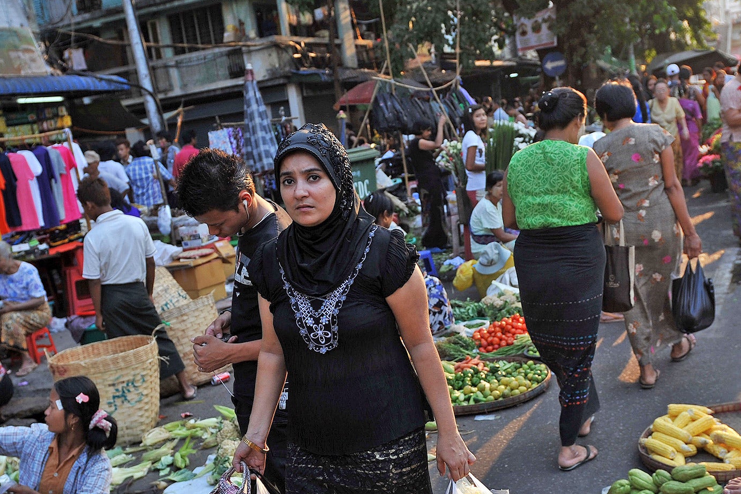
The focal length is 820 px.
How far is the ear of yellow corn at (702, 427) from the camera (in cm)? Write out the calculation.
Edge pixels: (688, 432), (715, 419)
Actual span ≈ 18.4 cm
Span in the image = √((715 - 688)² + (432 - 419)²) = 30 px
Depth = focal length · actual span / span in the image = 820 · 18.4 / 30 = 502.9 cm
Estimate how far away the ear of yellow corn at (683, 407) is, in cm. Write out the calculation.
Edge pixels: (667, 412), (713, 411)
Actual span ≈ 29.2 cm
Span in the image = √((713 - 667)² + (412 - 411)²) = 46 px
Depth = focal length · actual span / span in the image = 820 · 29.2 / 46 = 520.5 cm
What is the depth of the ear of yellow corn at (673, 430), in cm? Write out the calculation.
Edge pixels: (653, 423), (691, 435)
Actual span ≈ 23.9 cm
Span in the image = √((691 - 653)² + (435 - 423)²) = 40 px
Depth = focal length · actual span / span in the image = 820 · 23.9 / 40 = 489.9 cm
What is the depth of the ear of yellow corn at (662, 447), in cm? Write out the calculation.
Edge pixels: (642, 441), (676, 456)
Actual span ≈ 21.1 cm
Span in the image = √((676 - 642)² + (456 - 441)²) = 37 px
Depth = focal length · actual span / span in the image = 820 · 21.1 / 37 = 467.6 cm
